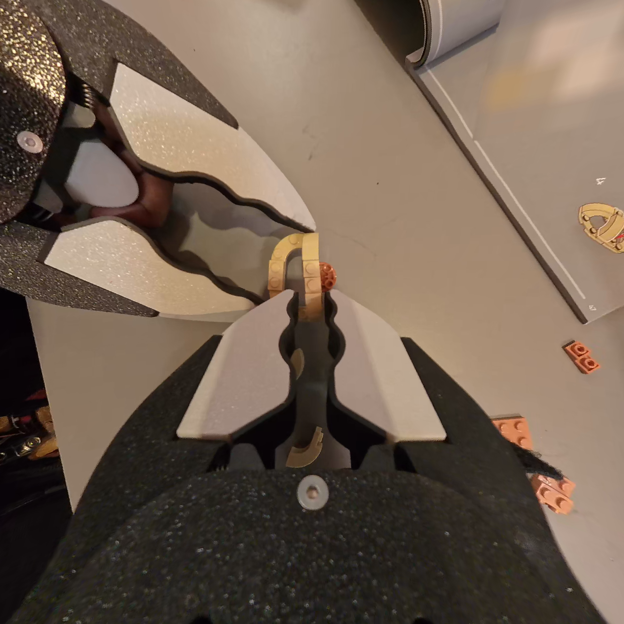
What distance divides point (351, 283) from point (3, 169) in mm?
148

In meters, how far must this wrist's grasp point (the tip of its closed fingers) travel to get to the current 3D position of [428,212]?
0.091

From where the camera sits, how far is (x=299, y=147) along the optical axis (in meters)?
0.177

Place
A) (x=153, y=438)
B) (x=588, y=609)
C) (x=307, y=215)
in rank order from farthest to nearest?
(x=307, y=215) → (x=153, y=438) → (x=588, y=609)

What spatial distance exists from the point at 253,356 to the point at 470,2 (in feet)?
0.711

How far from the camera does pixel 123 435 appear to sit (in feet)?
0.204

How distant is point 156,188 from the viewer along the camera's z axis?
0.462ft

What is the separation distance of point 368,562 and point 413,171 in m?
0.188

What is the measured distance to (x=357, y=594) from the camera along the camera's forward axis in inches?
1.52

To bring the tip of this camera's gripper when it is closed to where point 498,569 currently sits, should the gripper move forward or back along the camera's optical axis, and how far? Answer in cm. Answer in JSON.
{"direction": "back", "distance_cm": 10.3}

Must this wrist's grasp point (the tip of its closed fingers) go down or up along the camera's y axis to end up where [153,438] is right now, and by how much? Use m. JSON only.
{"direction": "down", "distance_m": 0.039}

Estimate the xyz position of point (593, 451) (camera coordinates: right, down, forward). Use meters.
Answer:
(0.148, 0.073, 0.137)

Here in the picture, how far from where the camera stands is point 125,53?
0.285 feet

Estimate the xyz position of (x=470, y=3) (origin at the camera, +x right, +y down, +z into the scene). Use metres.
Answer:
(0.085, -0.167, 0.141)

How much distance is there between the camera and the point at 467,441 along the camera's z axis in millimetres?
63

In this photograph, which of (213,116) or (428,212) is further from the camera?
(428,212)

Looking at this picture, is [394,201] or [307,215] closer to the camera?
[307,215]

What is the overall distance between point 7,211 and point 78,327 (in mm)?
122

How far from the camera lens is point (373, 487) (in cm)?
5.1

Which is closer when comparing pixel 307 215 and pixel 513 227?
pixel 307 215

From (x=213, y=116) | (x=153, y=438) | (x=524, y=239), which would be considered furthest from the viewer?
(x=524, y=239)

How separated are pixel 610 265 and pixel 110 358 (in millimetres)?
306

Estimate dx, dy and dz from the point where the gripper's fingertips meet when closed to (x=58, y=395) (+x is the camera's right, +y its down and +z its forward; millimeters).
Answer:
(-168, 65, 30)

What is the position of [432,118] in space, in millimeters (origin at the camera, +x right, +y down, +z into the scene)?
(78, -125, 169)

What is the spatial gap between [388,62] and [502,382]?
0.713 feet

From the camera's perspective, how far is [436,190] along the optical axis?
163mm

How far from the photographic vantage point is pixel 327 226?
169 mm
